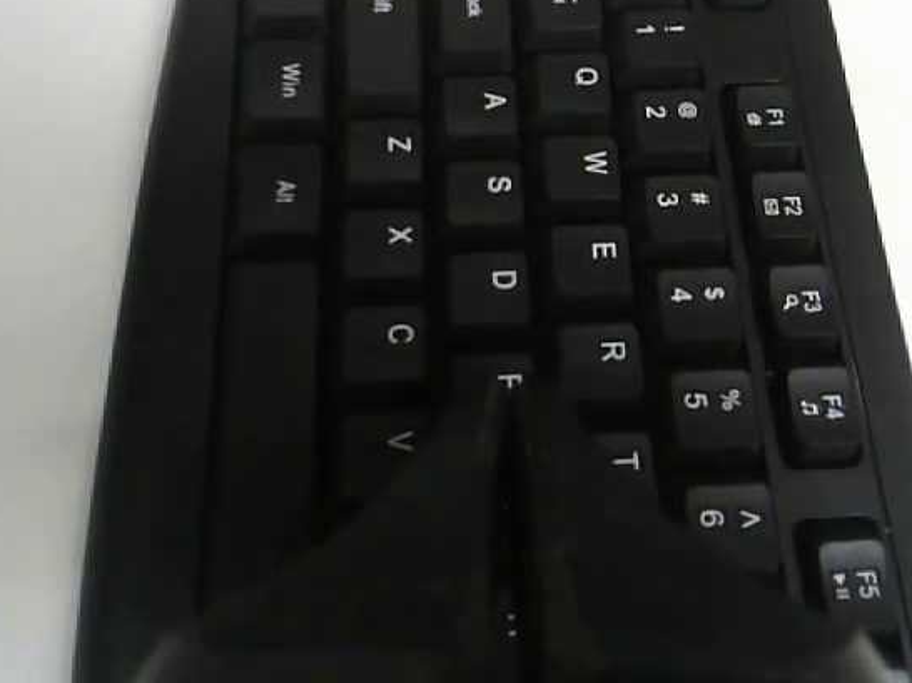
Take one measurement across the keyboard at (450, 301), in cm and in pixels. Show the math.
True size ≈ 14.2 cm
Edge pixels: (122, 301), (892, 301)
Apparent size = 892 − 122 = 770 px
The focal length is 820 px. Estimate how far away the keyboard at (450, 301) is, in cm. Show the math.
Distance = focal length × true size / apparent size = 820 × 14.2 / 770 = 15.1 cm
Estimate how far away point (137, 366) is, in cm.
14.6
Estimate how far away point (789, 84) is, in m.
0.170
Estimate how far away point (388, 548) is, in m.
0.070
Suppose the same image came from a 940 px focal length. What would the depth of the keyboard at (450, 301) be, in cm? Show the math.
Distance = focal length × true size / apparent size = 940 × 14.2 / 770 = 17.3 cm
